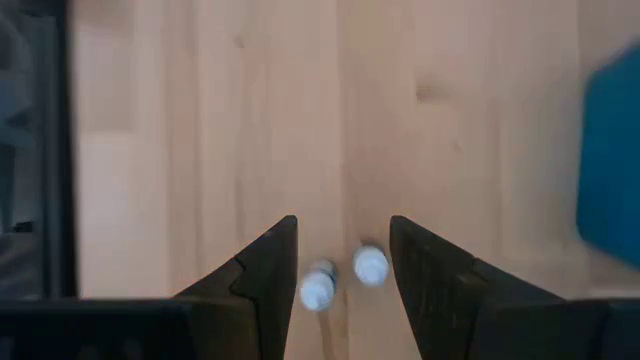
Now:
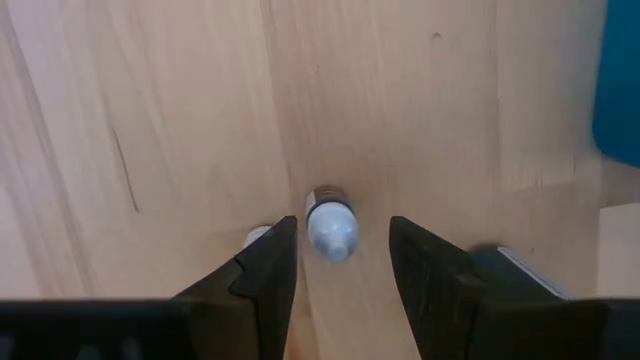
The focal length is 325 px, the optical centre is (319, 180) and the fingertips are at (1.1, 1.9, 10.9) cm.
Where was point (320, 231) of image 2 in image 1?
[362, 265]
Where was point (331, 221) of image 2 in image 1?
[370, 259]
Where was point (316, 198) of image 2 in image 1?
[362, 243]
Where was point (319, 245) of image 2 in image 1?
[359, 275]
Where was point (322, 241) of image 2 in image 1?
[362, 272]
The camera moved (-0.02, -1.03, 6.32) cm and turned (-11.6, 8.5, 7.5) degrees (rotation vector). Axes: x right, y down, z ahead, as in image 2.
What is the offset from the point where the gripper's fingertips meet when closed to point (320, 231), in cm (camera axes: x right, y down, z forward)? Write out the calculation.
Match in image 1: (362, 265)
Lens distortion: small
With the camera's turn undone = (362, 265) rotated by (11.6, -8.5, -7.5) degrees = (319, 194)
Parallax in y = 194 - 231 = -37 px
Pixels from centre = 194 - 180 = 14 px
Depth = (focal length * move down - pixels from centre * move ahead) / parallax = (325 * (-1.03) - 14 * 6.32) / (-37) = (-334.75 - 88.48) / (-37) = -423.23 / (-37) = 11.4 cm
Right of the camera = (x - centre x) * depth / focal length = (320 - 319) * 11.4 / 325 = 0.0 cm
Down from the camera = (y - centre y) * depth / focal length = (231 - 180) * 11.4 / 325 = 1.8 cm
From the fingertips = (right, down, depth) - fingertips = (0.0, 1.8, 11.4) - (1.1, 1.9, 10.9) = (-1.1, -0.1, 0.5) cm
Would the fingertips close on that exact spot? maybe
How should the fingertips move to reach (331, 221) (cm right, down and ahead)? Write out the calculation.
Match in image 1: (370, 259)
Lens distortion: small
With the camera's turn undone = (370, 259) rotated by (11.6, -8.5, -7.5) degrees = (326, 187)
Parallax in y = 187 - 221 = -34 px
Pixels from centre = 187 - 180 = 7 px
Depth = (focal length * move down - pixels from centre * move ahead) / parallax = (325 * (-1.03) - 7 * 6.32) / (-34) = (-334.75 - 44.24) / (-34) = -378.99 / (-34) = 11.1 cm
Right of the camera = (x - centre x) * depth / focal length = (331 - 319) * 11.1 / 325 = 0.4 cm
Down from the camera = (y - centre y) * depth / focal length = (221 - 180) * 11.1 / 325 = 1.4 cm
From the fingertips = (right, down, depth) - fingertips = (0.4, 1.4, 11.1) - (1.1, 1.9, 10.9) = (-0.7, -0.5, 0.2) cm
Would the fingertips close on that exact spot? yes
